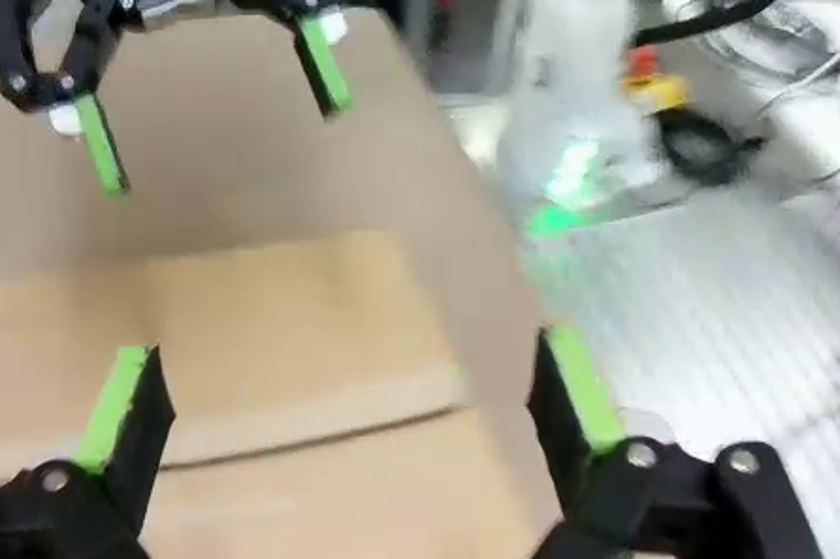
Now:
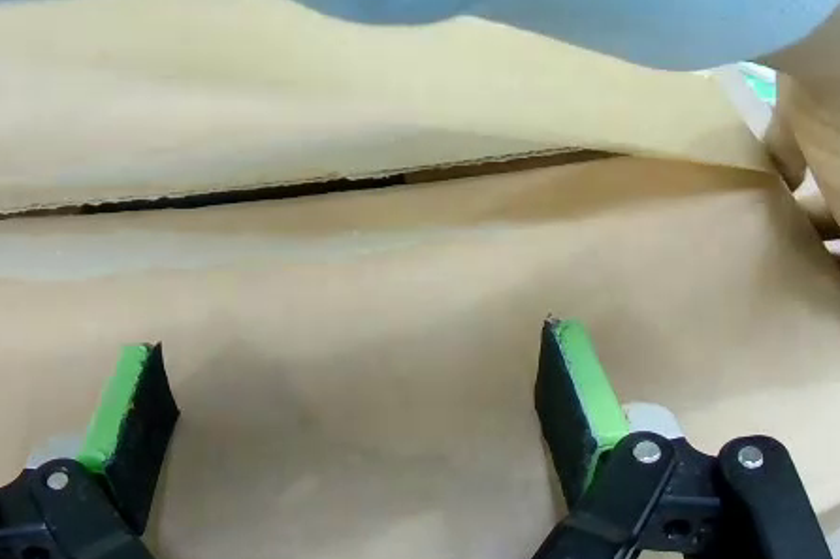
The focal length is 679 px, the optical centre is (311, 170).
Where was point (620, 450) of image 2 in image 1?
on the gripper
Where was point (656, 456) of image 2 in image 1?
on the gripper
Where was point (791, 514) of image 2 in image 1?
on the gripper
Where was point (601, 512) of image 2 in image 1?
on the gripper
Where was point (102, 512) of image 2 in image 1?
on the gripper
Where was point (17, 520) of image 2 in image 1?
on the gripper
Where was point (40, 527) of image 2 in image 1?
on the gripper
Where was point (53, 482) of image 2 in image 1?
on the gripper
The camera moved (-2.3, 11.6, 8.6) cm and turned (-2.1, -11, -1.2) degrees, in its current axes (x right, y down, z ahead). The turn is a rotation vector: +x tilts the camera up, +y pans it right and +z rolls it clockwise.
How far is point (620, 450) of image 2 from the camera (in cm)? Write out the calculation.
Same point in image 1: it moves with the camera, so can't triangulate
Depth ~ 11.6 cm
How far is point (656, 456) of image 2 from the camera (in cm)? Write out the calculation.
Same point in image 1: it moves with the camera, so can't triangulate
Depth ~ 11.5 cm
